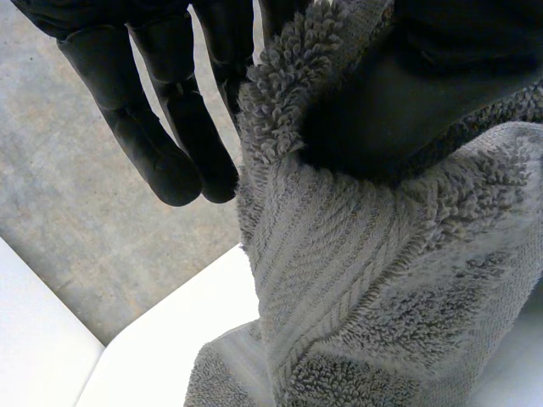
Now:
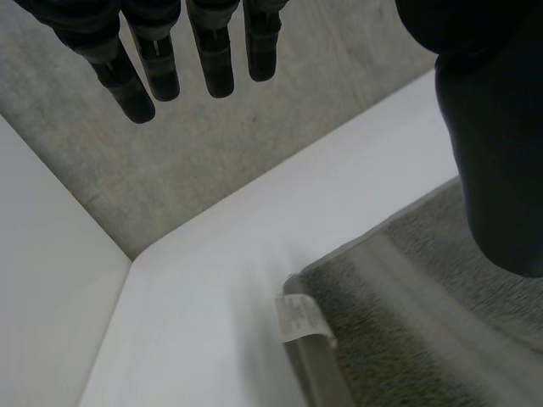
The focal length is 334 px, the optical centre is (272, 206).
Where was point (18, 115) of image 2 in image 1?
out of view
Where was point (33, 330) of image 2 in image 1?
out of view
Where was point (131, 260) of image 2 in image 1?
[104, 346]
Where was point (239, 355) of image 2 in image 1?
out of view
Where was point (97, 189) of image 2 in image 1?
[70, 274]
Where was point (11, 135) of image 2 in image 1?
out of view
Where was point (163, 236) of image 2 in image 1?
[138, 317]
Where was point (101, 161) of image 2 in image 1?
[74, 246]
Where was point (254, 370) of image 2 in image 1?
out of view
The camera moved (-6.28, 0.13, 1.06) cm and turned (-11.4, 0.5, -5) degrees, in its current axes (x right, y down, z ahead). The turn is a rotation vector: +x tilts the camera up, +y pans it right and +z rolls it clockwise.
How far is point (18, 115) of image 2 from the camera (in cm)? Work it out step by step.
Same point in image 1: out of view, so can't triangulate
Depth by eye ≈ 55.2 cm
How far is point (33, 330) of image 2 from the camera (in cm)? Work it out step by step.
Same point in image 1: out of view, so can't triangulate
Depth by eye ≈ 37.4 cm
